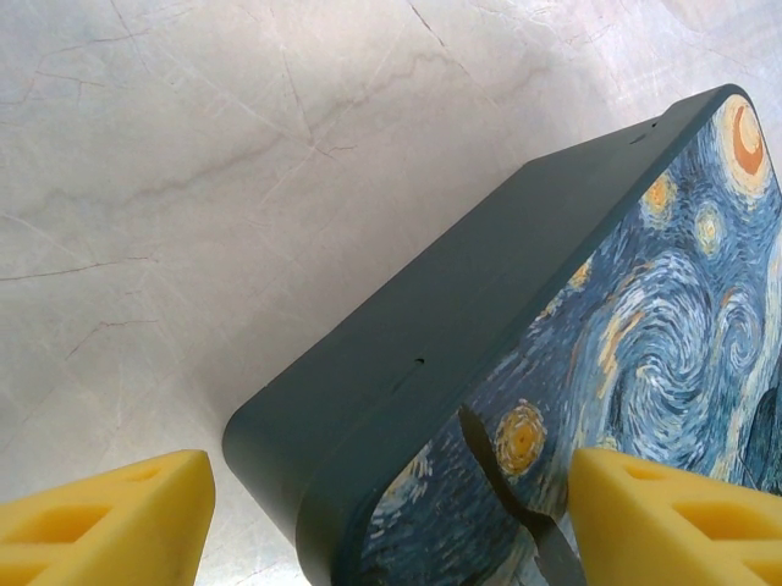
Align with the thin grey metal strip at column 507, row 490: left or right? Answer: Right for the thin grey metal strip at column 507, row 490.
